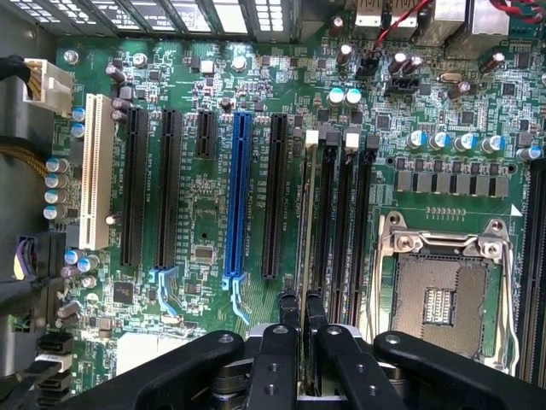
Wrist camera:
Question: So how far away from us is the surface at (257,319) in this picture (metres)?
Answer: about 0.196 metres

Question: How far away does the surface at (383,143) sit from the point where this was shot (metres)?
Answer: about 0.189 metres

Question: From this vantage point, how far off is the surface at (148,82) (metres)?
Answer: about 0.196 metres

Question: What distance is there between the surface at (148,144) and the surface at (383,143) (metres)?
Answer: about 0.135 metres

